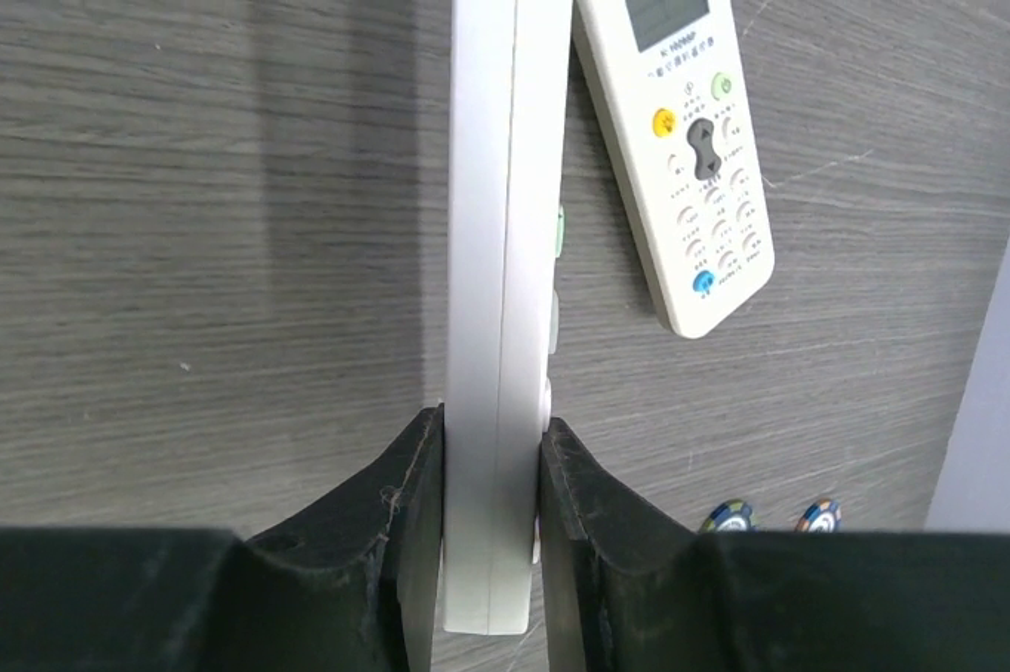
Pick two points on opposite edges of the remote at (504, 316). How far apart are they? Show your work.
Actual size ≈ 1.8 cm
Edge pixels: (449, 315), (551, 318)
Size in pixels = √((551 − 449)² + (318 − 315)²) = 102 px
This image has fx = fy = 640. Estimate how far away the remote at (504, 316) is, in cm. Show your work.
Depth = focal length × actual size ÷ size in pixels = 640 × 1.8 ÷ 102 = 11.3 cm
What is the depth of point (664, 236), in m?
0.195
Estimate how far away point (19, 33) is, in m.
0.120
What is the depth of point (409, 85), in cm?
16.2
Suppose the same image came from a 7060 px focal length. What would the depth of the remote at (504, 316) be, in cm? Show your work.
Depth = focal length × actual size ÷ size in pixels = 7060 × 1.8 ÷ 102 = 124.6 cm
